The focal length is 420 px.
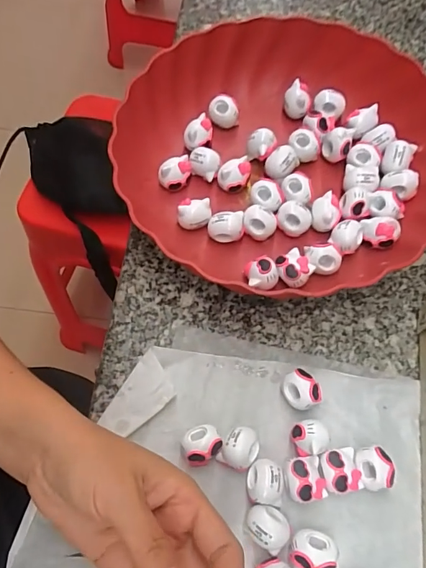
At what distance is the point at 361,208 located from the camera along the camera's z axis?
32.0 cm

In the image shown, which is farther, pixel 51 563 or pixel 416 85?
pixel 416 85

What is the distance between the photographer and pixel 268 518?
0.22 meters

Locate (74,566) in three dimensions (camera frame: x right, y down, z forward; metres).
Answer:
(-0.080, 0.164, 0.215)

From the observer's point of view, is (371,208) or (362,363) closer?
(362,363)

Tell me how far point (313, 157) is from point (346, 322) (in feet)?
0.46

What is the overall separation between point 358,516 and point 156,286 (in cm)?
20.2

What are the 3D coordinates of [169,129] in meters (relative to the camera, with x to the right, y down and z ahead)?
(-0.037, -0.122, 0.360)

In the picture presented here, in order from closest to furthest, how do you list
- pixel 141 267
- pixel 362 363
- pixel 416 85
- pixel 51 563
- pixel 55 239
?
pixel 51 563
pixel 362 363
pixel 141 267
pixel 416 85
pixel 55 239

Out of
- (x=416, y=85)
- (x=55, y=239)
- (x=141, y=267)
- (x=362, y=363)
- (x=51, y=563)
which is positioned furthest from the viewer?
(x=55, y=239)

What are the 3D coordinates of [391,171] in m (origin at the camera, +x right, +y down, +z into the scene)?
(0.135, -0.082, 0.341)

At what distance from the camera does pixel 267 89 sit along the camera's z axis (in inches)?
15.59

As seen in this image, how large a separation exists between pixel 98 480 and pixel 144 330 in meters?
0.13

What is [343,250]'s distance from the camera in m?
0.31

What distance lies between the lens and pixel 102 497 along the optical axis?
0.17 metres

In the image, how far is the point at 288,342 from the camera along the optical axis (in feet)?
0.96

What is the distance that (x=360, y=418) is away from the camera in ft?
0.86

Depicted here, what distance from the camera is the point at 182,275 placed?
12.43 inches

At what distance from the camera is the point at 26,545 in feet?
0.72

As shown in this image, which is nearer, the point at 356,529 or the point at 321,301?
the point at 356,529

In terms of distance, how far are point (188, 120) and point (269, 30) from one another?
0.316 ft

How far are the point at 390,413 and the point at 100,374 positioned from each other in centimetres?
19.4

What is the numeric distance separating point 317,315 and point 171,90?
0.21m
